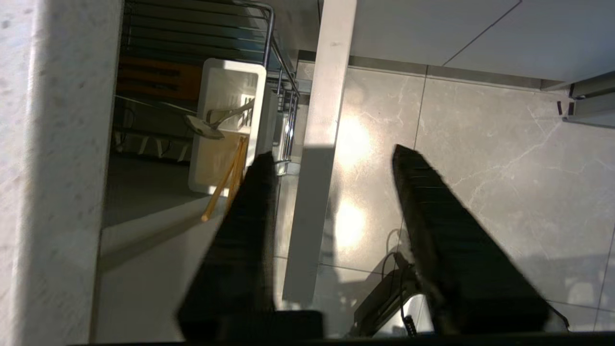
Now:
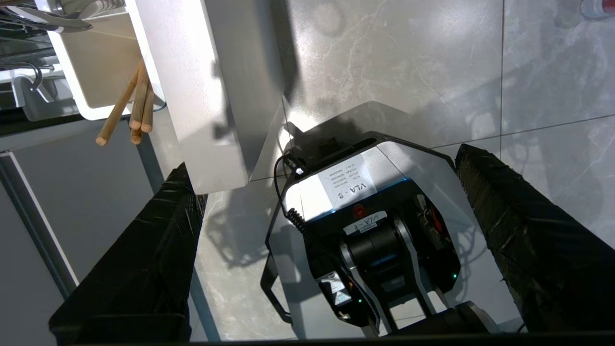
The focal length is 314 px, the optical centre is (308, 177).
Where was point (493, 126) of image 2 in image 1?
[592, 297]
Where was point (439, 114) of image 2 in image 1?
[540, 268]
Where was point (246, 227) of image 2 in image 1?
[327, 311]
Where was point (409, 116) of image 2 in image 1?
[512, 260]
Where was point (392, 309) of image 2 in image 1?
out of view
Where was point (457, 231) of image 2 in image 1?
out of view
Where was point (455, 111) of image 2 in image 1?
[556, 270]
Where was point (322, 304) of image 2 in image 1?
out of view
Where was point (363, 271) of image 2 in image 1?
out of view
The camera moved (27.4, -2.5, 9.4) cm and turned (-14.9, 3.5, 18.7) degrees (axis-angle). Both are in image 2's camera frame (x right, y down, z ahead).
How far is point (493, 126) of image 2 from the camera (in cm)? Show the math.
Same point in image 1: (592, 297)
Lens distortion: small
Without the rotation = (592, 297) rotated by (14.9, -3.5, -18.7) degrees = (561, 123)
Parallax in x = 561 - 493 = 68 px
Pixels from centre = 561 - 308 = 253 px
Depth = (focal length * move right - pixels from centre * move ahead) / parallax = (314 * 27.4 - 253 * 9.4) / 68 = (8603.6 - 2378.2) / 68 = 6225.4 / 68 = 91.5 cm
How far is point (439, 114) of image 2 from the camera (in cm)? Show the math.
Same point in image 1: (540, 268)
Lens distortion: small
Without the rotation = (540, 268) rotated by (14.9, -3.5, -18.7) degrees = (513, 112)
Parallax in x = 513 - 439 = 74 px
Pixels from centre = 513 - 308 = 205 px
Depth = (focal length * move right - pixels from centre * move ahead) / parallax = (314 * 27.4 - 205 * 9.4) / 74 = (8603.6 - 1927) / 74 = 6676.6 / 74 = 90.2 cm
